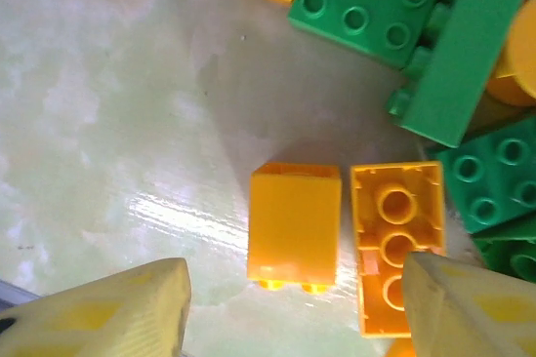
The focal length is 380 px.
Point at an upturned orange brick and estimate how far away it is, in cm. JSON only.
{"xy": [396, 241], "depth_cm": 14.2}
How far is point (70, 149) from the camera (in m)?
0.175
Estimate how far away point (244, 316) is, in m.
0.168
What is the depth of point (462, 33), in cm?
12.3
